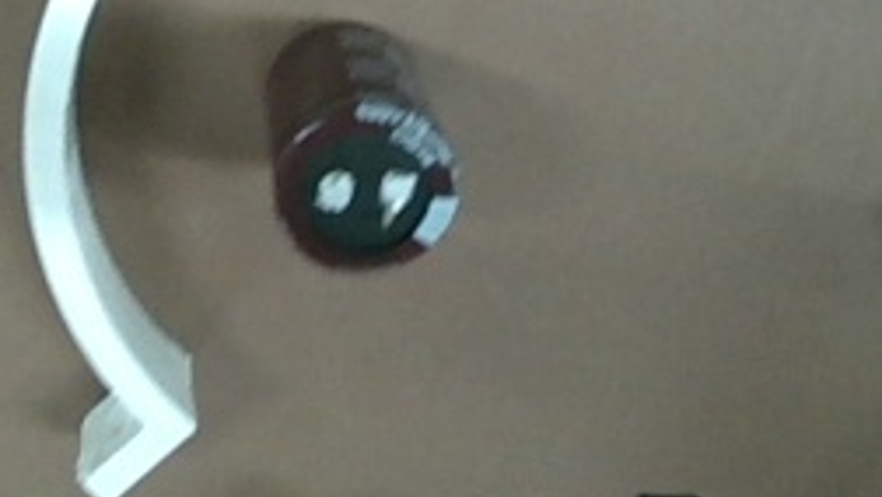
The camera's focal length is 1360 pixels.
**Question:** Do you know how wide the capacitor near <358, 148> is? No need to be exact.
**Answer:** Close to 0.03 meters.

